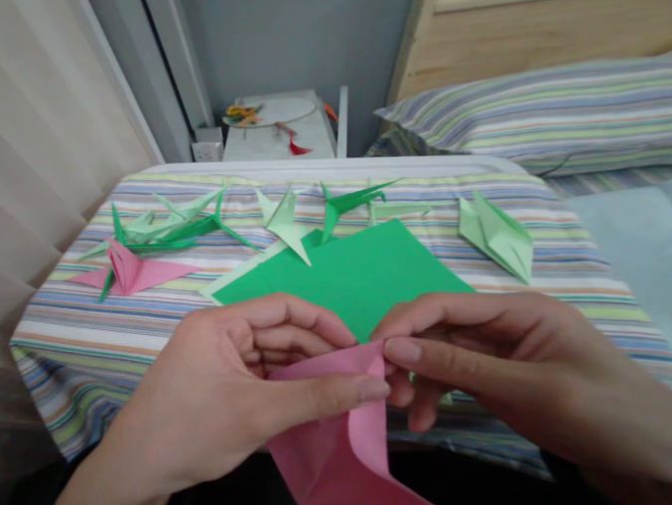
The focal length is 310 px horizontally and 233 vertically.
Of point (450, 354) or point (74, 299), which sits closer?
point (450, 354)

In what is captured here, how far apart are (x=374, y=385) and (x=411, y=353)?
23 mm

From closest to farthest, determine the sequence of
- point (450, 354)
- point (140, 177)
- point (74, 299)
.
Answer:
point (450, 354) → point (74, 299) → point (140, 177)

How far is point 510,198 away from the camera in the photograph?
38.8 centimetres

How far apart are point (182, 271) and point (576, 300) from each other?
1.033 feet

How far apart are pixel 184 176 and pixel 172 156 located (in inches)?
14.23

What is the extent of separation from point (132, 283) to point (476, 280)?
0.297 m

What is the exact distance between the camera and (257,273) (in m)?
0.277

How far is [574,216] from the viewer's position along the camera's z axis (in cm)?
37.9

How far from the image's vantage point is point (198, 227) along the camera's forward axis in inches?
11.45

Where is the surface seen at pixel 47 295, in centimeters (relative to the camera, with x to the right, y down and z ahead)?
(-26.8, 5.2, 23.3)

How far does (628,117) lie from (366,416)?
2.850ft

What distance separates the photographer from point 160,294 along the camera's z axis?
9.59 inches

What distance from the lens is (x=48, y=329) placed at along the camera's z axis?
0.691 ft

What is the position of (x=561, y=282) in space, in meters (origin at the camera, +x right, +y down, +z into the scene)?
(0.167, 0.033, 0.305)

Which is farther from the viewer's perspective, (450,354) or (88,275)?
(88,275)

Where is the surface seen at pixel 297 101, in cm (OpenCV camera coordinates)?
(-11.1, -53.5, 87.9)

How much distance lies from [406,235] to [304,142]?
19.91 inches

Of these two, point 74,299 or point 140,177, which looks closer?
point 74,299

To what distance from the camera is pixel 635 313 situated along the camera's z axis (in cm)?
29.1

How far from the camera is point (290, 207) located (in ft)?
0.985

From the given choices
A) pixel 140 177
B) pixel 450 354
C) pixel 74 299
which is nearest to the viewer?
pixel 450 354

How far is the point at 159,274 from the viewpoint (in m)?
0.263
